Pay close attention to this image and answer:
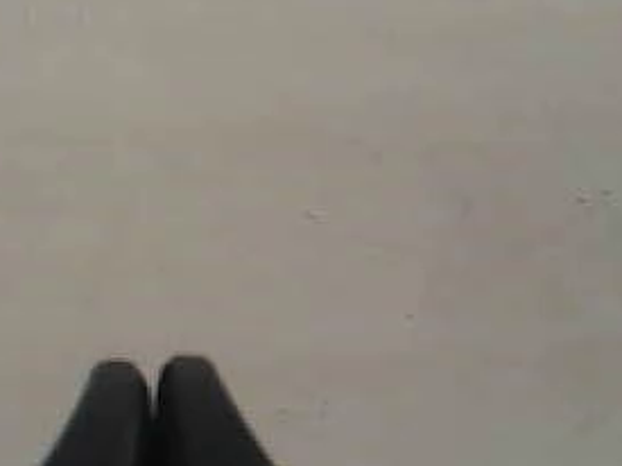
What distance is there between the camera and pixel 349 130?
0.481 metres

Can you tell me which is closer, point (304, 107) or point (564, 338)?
point (564, 338)

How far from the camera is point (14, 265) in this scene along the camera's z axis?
39.8 centimetres

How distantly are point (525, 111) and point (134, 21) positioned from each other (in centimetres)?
19.2

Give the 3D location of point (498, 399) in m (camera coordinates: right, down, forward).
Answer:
(0.058, 0.052, 0.370)

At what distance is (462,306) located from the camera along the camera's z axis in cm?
40.2

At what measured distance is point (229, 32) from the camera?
1.770 feet

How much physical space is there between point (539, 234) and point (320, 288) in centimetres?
9.1

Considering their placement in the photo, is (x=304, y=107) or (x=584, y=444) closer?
(x=584, y=444)

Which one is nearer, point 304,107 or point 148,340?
point 148,340

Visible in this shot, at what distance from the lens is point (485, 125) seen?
0.491 metres

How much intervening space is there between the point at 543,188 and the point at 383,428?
0.146 metres

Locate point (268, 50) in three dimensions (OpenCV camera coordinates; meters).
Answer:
(-0.020, -0.087, 0.529)

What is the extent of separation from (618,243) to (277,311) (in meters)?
0.133

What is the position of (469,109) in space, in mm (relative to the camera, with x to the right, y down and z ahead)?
(69, -54, 499)

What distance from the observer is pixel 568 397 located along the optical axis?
0.373 meters

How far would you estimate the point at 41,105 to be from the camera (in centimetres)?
47.9

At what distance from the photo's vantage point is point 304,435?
35.0cm

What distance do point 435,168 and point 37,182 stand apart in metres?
0.161

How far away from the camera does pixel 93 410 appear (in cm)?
10.2

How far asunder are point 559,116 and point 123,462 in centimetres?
43.0
